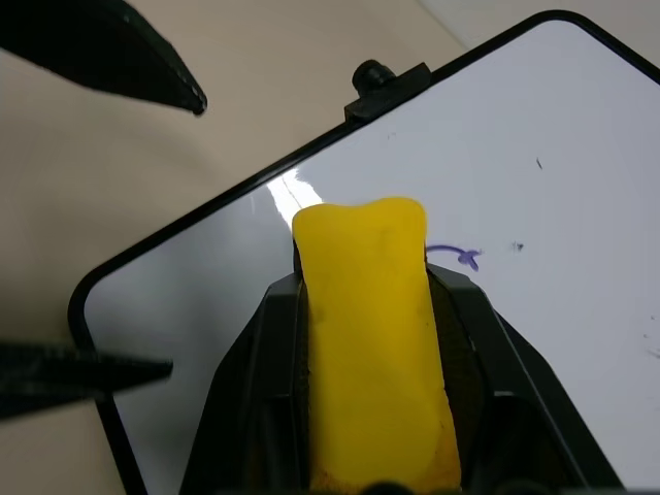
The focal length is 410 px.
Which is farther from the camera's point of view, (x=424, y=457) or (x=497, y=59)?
(x=497, y=59)

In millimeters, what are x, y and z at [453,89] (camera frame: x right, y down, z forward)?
(43, -53, 135)

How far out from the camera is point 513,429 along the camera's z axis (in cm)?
6.3

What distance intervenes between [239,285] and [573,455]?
0.279 ft

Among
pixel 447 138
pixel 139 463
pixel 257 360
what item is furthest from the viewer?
pixel 447 138

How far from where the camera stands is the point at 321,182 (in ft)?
0.41

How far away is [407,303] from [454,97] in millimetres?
81

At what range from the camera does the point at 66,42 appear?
86 mm

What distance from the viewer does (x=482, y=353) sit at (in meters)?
0.07

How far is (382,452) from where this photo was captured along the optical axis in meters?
0.07

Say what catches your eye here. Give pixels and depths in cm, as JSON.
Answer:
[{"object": "yellow eraser", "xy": [377, 341], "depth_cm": 8.4}, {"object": "drawings", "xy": [466, 256], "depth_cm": 11.7}]

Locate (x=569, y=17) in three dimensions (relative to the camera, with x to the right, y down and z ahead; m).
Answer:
(0.086, -0.081, 0.141)

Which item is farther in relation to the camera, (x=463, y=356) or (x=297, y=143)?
(x=297, y=143)

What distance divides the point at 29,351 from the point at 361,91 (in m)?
0.12

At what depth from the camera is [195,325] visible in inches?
4.36

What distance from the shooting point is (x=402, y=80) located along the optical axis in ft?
0.44

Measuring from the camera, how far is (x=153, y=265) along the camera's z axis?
0.381 ft
